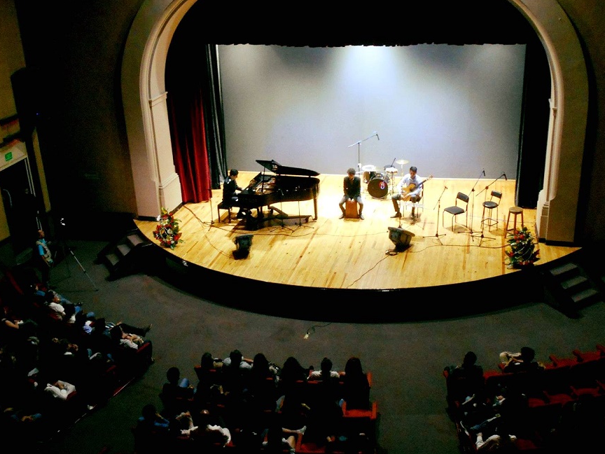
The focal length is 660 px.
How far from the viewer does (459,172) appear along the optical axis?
1393 cm

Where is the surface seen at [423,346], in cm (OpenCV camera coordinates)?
(169, 166, 912)

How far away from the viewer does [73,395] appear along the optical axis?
25.2ft

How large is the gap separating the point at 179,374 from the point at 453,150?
7.93m

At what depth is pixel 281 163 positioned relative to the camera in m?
14.7

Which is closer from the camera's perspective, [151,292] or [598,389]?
[598,389]

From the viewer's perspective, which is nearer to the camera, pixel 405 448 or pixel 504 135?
pixel 405 448

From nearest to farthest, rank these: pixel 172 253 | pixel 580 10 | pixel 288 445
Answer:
pixel 288 445 < pixel 580 10 < pixel 172 253

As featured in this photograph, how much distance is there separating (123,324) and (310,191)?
4524 mm

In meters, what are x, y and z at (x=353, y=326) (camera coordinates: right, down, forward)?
(0.76, 1.47, 9.69)

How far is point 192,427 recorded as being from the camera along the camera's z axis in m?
7.04

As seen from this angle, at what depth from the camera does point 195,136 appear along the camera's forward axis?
513 inches

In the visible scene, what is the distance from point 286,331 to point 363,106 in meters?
6.08

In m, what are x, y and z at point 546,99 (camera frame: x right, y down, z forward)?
(4.26, -2.23, 11.31)

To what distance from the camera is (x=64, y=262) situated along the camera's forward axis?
11.7 meters

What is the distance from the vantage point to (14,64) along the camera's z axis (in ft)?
36.9

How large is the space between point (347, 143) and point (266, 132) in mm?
1804

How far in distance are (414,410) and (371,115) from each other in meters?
7.52

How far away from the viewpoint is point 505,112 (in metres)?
13.2

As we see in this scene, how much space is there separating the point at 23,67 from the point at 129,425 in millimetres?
6870

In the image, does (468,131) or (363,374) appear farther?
(468,131)

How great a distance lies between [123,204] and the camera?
12326 mm

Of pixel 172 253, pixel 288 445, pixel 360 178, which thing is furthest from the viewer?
pixel 360 178
